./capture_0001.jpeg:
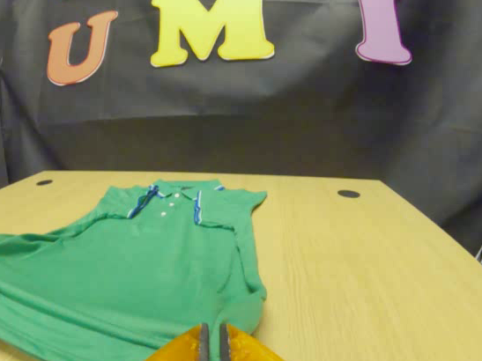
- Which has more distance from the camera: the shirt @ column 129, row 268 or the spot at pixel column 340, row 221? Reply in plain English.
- The spot at pixel column 340, row 221, it's more distant.
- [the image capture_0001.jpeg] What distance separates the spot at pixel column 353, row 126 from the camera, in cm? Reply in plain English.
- I'd estimate 69 centimeters.
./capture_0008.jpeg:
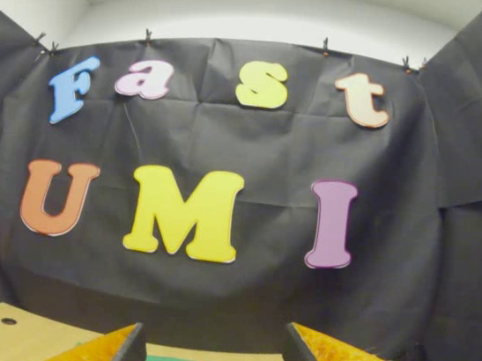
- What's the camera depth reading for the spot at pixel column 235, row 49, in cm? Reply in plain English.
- The depth is 111 centimeters.
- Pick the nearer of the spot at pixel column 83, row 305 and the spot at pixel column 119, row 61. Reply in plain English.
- The spot at pixel column 83, row 305, I think.
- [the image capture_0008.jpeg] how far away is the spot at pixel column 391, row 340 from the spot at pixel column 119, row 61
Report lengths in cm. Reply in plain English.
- Just about 165 centimeters.
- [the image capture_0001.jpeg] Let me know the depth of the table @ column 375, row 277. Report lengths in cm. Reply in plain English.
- Depth: 33 centimeters.
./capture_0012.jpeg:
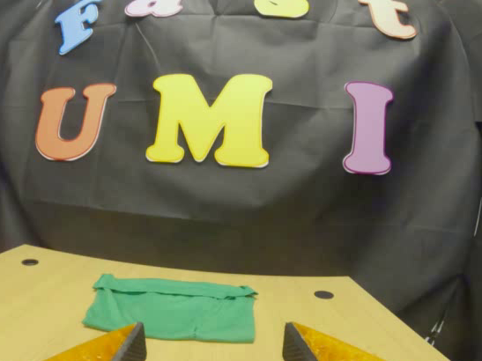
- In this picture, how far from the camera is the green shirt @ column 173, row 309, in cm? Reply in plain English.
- 53 centimeters or so.
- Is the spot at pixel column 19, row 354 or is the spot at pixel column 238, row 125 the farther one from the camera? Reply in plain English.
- The spot at pixel column 238, row 125 is deeper.
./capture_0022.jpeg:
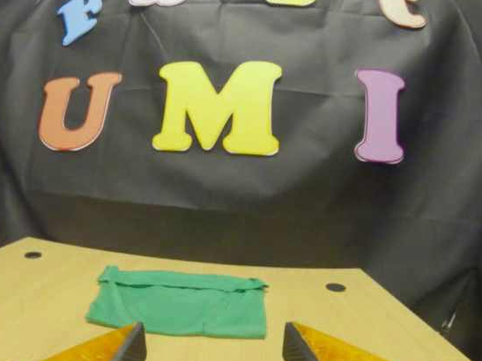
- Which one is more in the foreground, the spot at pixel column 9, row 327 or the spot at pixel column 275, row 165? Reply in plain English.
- Should be the spot at pixel column 9, row 327.
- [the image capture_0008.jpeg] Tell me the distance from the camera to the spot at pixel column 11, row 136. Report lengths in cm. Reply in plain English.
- Close to 85 centimeters.
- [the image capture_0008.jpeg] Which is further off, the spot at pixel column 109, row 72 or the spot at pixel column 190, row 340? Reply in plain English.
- Looks like the spot at pixel column 109, row 72.
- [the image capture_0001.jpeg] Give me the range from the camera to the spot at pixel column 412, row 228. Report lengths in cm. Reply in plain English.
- Close to 46 centimeters.
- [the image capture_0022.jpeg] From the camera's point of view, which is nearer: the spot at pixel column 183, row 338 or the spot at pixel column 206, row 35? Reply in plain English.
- Should be the spot at pixel column 183, row 338.
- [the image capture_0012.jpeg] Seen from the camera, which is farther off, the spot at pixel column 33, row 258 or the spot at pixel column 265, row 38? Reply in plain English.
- That's the spot at pixel column 265, row 38.
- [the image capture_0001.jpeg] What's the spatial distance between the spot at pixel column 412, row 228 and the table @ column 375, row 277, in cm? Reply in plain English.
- I get 20 centimeters.
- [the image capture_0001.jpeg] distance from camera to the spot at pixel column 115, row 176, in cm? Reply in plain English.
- Looks like 77 centimeters.
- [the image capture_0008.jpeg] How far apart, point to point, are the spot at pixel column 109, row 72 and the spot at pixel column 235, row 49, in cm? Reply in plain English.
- ~55 centimeters
